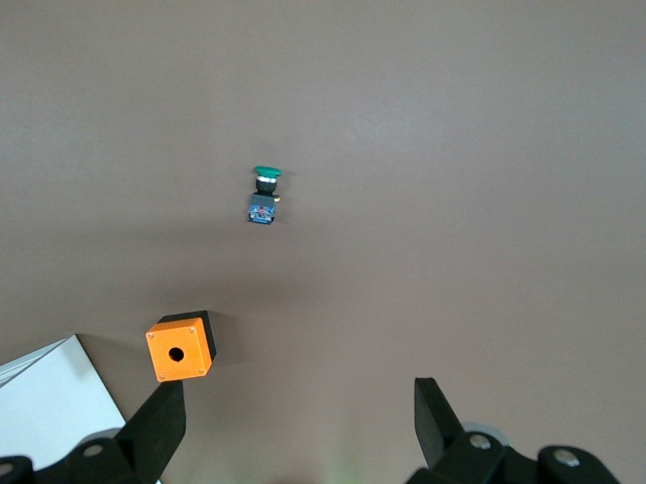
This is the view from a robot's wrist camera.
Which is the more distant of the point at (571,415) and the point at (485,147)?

the point at (571,415)

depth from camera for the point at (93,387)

593 millimetres

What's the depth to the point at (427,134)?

558 millimetres

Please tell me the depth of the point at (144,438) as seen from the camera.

116 millimetres

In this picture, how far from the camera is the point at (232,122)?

551 millimetres

